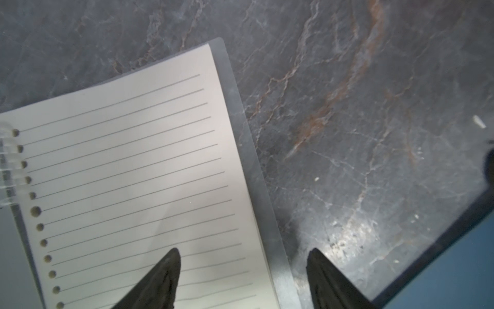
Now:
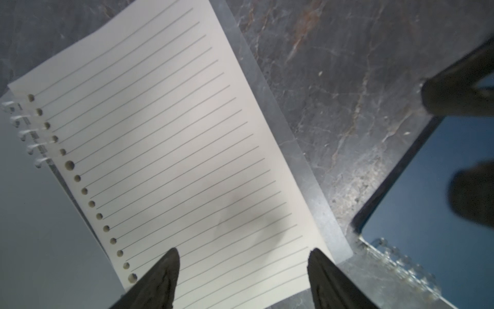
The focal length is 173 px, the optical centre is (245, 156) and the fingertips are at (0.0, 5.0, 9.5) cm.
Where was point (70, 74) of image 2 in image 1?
[63, 118]
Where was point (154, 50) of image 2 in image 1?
[155, 117]
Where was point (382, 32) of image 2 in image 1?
[384, 155]
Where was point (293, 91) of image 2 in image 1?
[286, 189]
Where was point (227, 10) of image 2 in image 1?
[237, 96]
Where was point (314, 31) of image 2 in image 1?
[317, 136]
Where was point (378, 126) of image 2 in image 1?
[367, 247]
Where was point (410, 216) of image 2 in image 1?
out of view
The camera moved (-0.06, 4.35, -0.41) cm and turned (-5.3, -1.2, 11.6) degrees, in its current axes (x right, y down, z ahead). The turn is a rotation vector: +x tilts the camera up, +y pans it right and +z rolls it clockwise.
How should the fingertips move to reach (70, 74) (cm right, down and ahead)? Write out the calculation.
In image 1: (63, 118)
Lens distortion: small
Without the rotation = (63, 118) rotated by (5.3, 1.2, -11.6) degrees = (62, 139)
Parallax in y = 139 - 74 = 65 px
Pixels from centre = 139 - 156 = -17 px
Depth = (focal length * move down - pixels from centre * move ahead) / parallax = (173 * 4.35 - (-17) * (-0.41)) / 65 = (752.55 - 6.97) / 65 = 745.58 / 65 = 11.5 cm
Right of the camera: about -11.7 cm
Down from the camera: about -5.1 cm
Offset = (right, down, depth) - fingertips = (-11.7, -5.1, 11.5) - (0.0, 5.0, 9.5) = (-11.7, -10.1, 2.0) cm
If I closed now, would that point be between the fingertips? no
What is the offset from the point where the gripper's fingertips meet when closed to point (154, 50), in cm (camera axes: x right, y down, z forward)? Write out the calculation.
In image 1: (155, 117)
Lens distortion: small
Without the rotation = (155, 117) rotated by (5.3, 1.2, -11.6) degrees = (150, 119)
Parallax in y = 119 - 50 = 69 px
Pixels from centre = 119 - 156 = -37 px
Depth = (focal length * move down - pixels from centre * move ahead) / parallax = (173 * 4.35 - (-37) * (-0.41)) / 69 = (752.55 - 15.17) / 69 = 737.38 / 69 = 10.7 cm
Right of the camera: about -5.6 cm
Down from the camera: about -6.1 cm
Offset = (right, down, depth) - fingertips = (-5.6, -6.1, 10.7) - (0.0, 5.0, 9.5) = (-5.6, -11.1, 1.2) cm
If I closed now, would that point be between the fingertips? no
